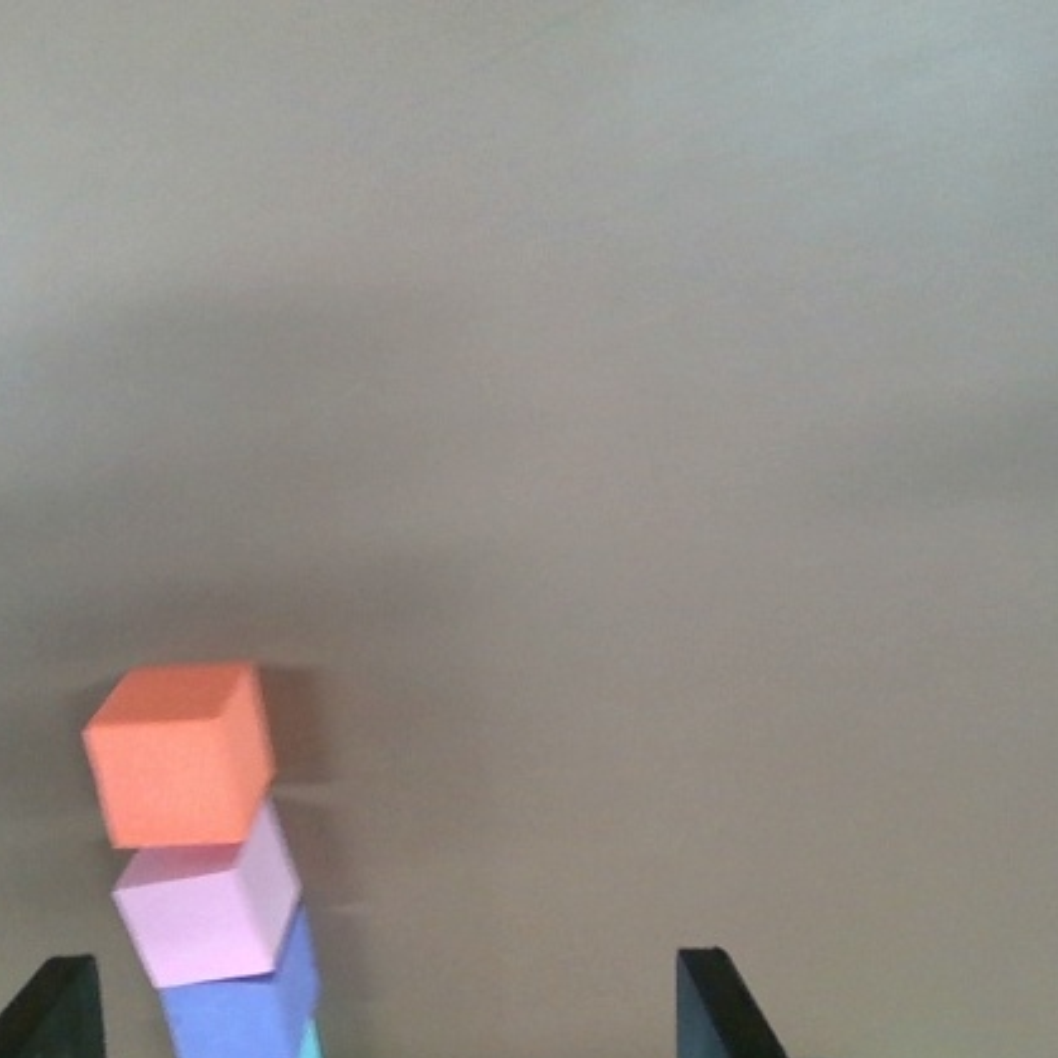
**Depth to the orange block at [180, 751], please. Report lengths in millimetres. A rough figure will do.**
428 mm

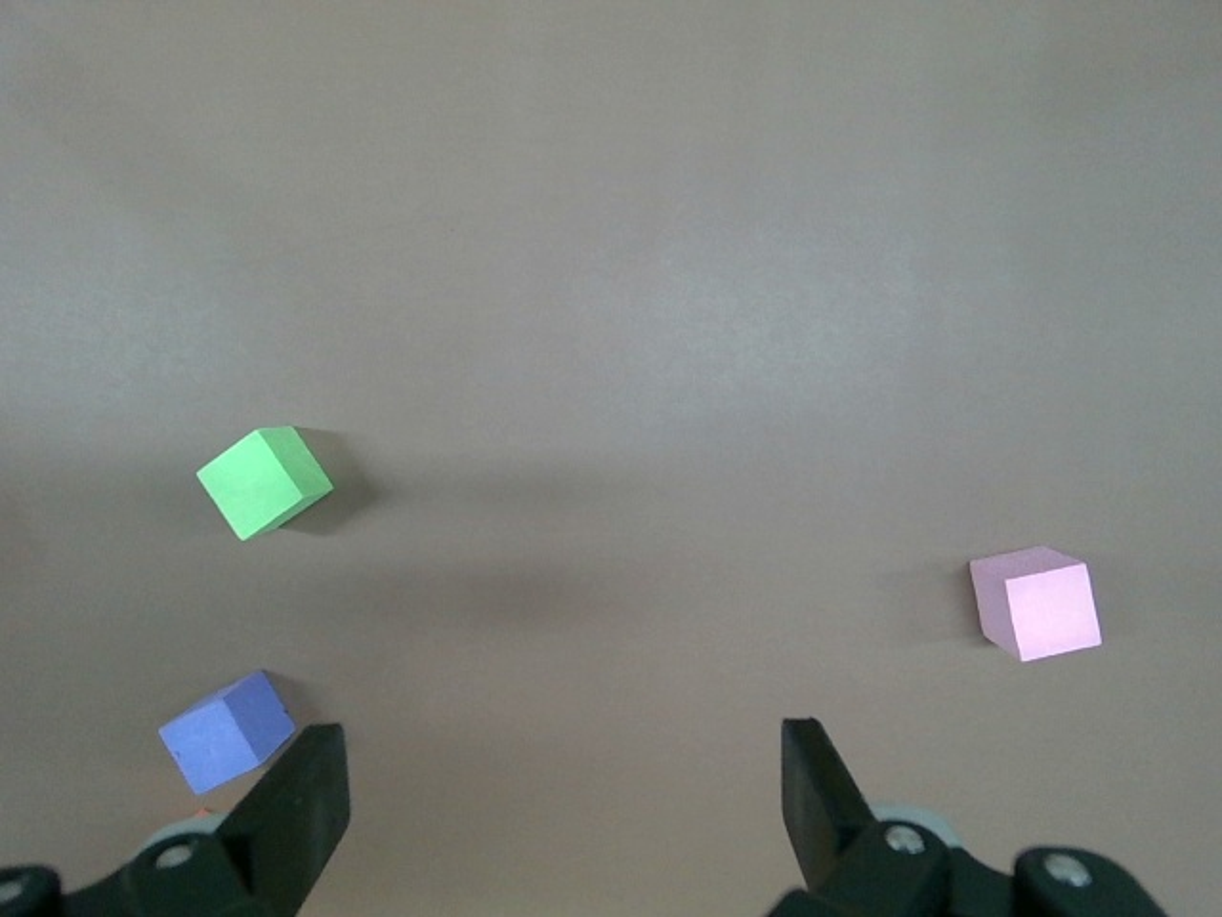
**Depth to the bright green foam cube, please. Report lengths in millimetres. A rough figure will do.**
529 mm

